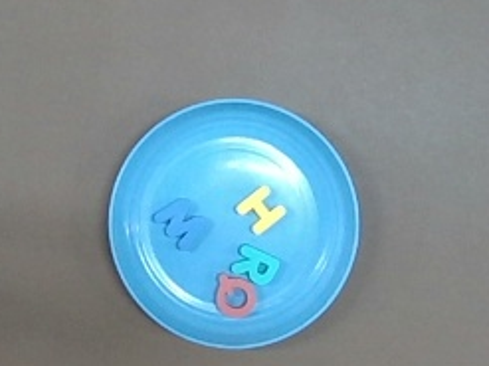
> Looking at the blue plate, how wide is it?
7.6 in
